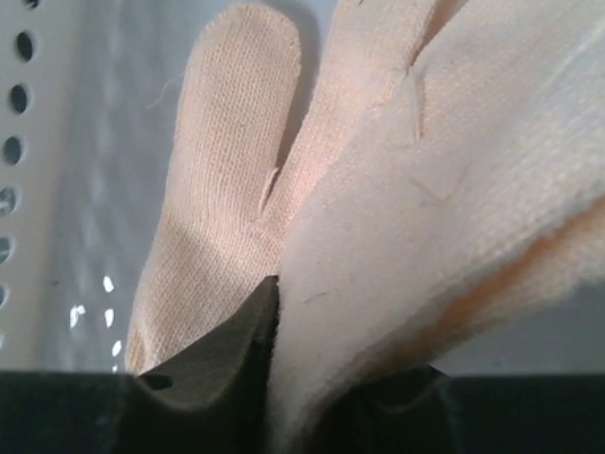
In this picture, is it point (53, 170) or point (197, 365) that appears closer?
point (197, 365)

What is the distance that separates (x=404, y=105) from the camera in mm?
125

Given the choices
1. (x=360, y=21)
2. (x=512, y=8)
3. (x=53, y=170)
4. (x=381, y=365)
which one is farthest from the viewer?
(x=53, y=170)

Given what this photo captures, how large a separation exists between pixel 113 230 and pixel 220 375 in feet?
0.34

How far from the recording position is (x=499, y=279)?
0.08 meters

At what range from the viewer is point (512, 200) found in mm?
71

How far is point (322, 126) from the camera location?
143 mm

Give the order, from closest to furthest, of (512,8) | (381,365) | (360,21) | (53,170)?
(381,365) → (512,8) → (360,21) → (53,170)

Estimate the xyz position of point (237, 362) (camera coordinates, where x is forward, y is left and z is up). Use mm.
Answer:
(84, 10, -22)

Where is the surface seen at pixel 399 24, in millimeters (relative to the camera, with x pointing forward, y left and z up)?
(133, -25, 52)

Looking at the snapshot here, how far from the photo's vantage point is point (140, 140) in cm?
16.2

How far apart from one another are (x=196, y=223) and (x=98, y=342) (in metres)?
0.06

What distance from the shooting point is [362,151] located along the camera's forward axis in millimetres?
132

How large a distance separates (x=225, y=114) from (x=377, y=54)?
0.148ft

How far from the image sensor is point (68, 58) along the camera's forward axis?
0.16 m

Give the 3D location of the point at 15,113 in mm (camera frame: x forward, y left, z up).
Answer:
(148, 82, 33)

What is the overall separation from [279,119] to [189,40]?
39 millimetres

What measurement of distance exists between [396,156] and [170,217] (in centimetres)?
6.9

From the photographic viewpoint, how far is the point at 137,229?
16.5 centimetres

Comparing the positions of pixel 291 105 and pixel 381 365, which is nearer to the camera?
pixel 381 365

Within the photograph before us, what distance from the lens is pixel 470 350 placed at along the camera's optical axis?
14.9 centimetres

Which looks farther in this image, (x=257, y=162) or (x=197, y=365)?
(x=257, y=162)

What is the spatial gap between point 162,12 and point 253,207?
6.8cm
